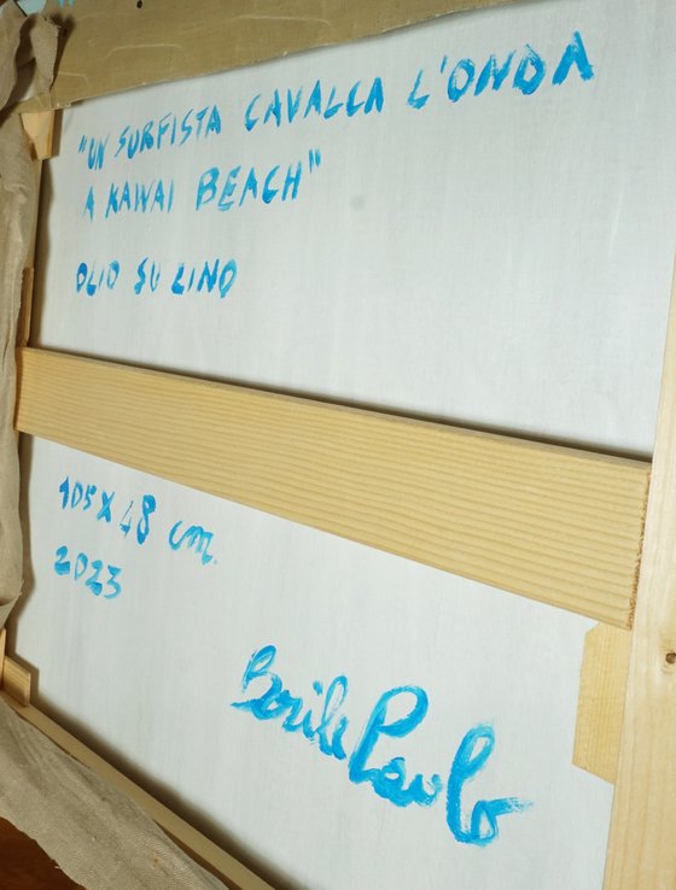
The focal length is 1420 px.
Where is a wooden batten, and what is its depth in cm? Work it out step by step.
Pixel: (365, 474)
Edge pixels: (22, 387), (635, 546)
Size in pixels = sqrt((635 - 22)**2 + (546 - 387)**2) = 633 px
Physical size ~ 37.0 cm
Distance = focal length * physical size / size in pixels = 1420 * 37.0 / 633 = 83.0 cm
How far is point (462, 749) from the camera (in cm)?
82.8
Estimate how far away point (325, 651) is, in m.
0.916
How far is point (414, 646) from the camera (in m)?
0.861
